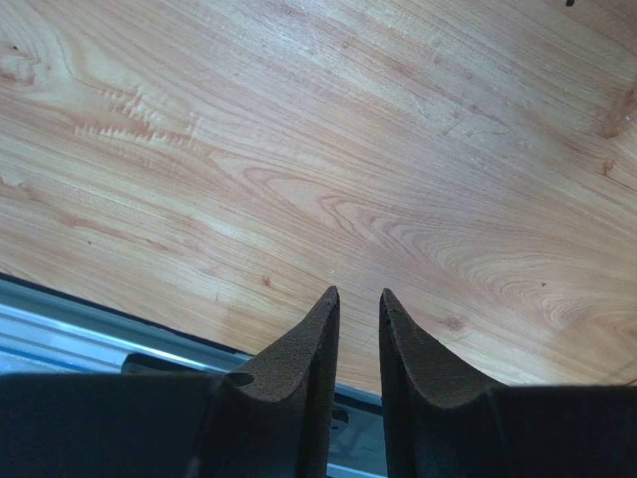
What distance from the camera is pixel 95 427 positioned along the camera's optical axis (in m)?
0.03

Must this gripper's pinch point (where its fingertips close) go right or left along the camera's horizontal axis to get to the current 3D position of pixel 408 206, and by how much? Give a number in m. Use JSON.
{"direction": "right", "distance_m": 0.036}

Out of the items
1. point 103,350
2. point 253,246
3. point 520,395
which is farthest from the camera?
point 103,350

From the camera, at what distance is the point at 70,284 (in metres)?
0.32

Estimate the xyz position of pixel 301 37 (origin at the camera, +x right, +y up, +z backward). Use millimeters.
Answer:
(-7, 85, -184)

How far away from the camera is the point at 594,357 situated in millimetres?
300

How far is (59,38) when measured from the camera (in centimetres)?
20.2

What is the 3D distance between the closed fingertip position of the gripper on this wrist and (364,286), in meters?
0.14

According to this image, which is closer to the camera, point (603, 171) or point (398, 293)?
point (603, 171)

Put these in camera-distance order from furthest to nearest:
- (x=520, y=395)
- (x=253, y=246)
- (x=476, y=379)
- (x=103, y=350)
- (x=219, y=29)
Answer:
(x=103, y=350)
(x=253, y=246)
(x=219, y=29)
(x=476, y=379)
(x=520, y=395)

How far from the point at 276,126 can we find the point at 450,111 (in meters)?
0.08

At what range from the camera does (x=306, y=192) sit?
23.8 cm

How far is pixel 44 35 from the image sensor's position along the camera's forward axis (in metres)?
0.20

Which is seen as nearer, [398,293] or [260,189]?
[260,189]

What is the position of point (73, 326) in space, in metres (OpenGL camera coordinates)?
(-0.191, -0.069, -0.355)

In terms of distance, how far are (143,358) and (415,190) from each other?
26.8cm

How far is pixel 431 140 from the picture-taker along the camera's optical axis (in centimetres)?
20.6

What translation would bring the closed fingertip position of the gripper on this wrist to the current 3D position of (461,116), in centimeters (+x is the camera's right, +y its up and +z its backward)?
(5.3, 7.8, -4.8)

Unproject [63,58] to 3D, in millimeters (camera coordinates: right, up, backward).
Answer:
(-115, 82, -208)

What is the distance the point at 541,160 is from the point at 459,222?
0.176 feet

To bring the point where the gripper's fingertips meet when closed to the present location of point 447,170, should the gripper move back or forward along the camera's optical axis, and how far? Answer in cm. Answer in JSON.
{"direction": "forward", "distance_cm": 6.7}

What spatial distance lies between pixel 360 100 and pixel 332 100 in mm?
13

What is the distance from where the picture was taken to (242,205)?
25.1 centimetres

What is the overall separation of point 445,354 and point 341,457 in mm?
416

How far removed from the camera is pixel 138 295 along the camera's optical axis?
0.32 metres

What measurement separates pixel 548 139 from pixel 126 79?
0.20 metres

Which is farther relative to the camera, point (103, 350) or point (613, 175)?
point (103, 350)
